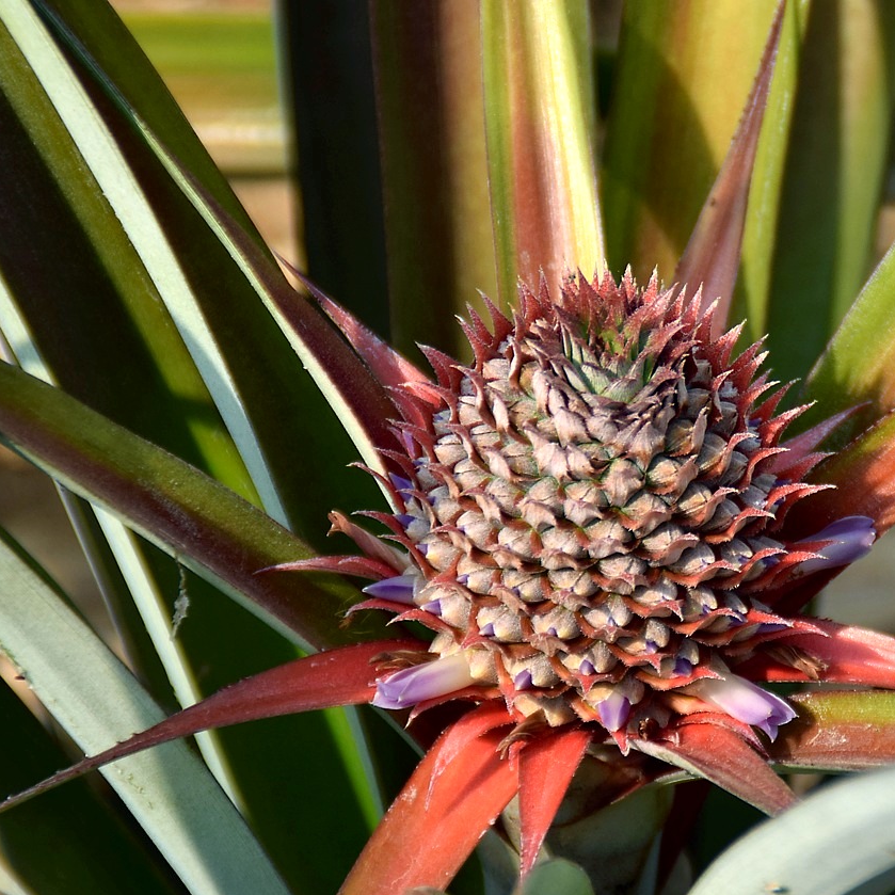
(1) Guess how far the pointed red leaf at <248, 705> is from the lens. Answer in a sentence.
Solution: The estimated depth of the pointed red leaf at <248, 705> from the camera is 28.9cm.
(2) Please report the distance between the lens and the purple-tipped flower bud at <745, 702>. Answer in a sentence.
Solution: In camera coordinates, the purple-tipped flower bud at <745, 702> has a depth of 29.9cm.
(3) How far does the camera sit from point <707, 389>? Answer in a sentence.
Solution: Measured from the camera, point <707, 389> is 31.3cm away.
